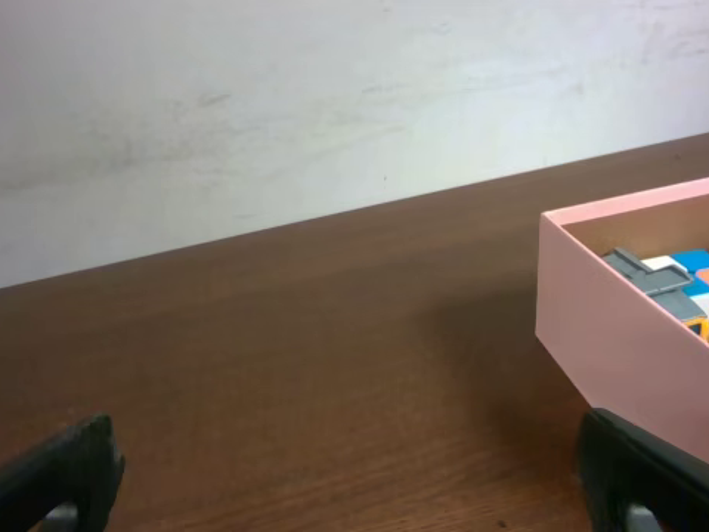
- Along the viewing direction, how far away is the surface at 621,260? No need to be exact.
- The surface at 621,260 appears at a camera distance of 32 cm.
- Depth estimate for the surface at 426,469, please. No need to be exact.
- The surface at 426,469 appears at a camera distance of 28 cm.
- Need the closer of the surface at 87,99 and the surface at 387,447 to the camera.
- In this photo, of the surface at 87,99 and the surface at 387,447, the one closer to the camera is the surface at 387,447.
